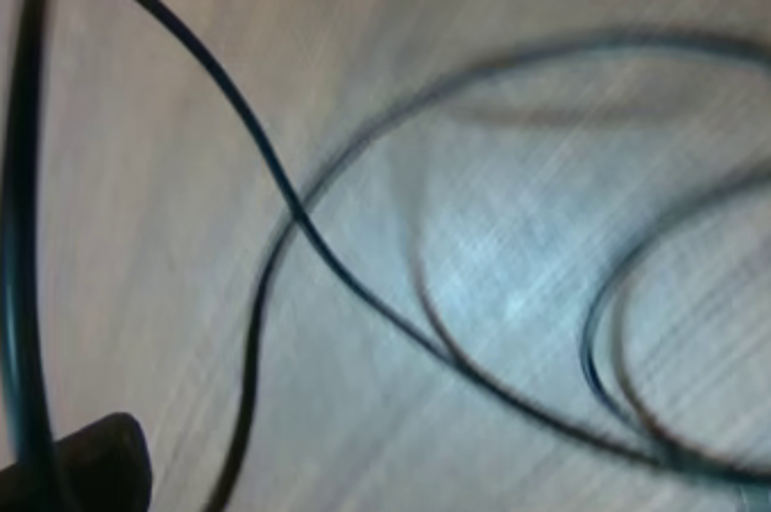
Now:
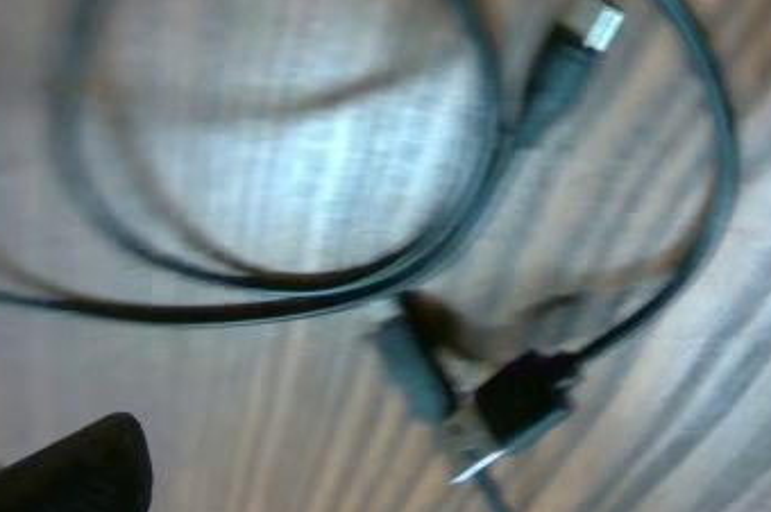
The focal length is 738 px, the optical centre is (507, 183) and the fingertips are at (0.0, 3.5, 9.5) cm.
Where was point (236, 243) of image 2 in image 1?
[664, 405]
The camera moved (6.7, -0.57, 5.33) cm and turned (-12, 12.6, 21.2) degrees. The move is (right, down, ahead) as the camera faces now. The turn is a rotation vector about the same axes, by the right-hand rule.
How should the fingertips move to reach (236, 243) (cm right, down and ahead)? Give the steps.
In image 1: (664, 405)
Lens distortion: small
Corrected for the turn = (664, 405) rotated by (12, -12.6, -21.2) degrees = (538, 205)
Shift in x = 538 − 236 = 302 px
Pixels from centre = 538 − 507 = 31 px
Depth = (focal length × move right − pixels from centre × move ahead) / shift = (738 × 6.7 − 31 × 5.33) / 302 = (4944.6 − 165.23) / 302 = 4779.37 / 302 = 15.8 cm
Right of the camera = (x − centre x) × depth / focal length = (236 − 507) × 15.8 / 738 = -5.8 cm
Down from the camera = (y − centre y) × depth / focal length = (243 − 183) × 15.8 / 738 = 1.3 cm
From the fingertips = (right, down, depth) − fingertips = (-5.8, 1.3, 15.8) − (0.0, 3.5, 9.5) = (-5.8, -2.2, 6.3) cm
Is that point where the fingertips would close? no
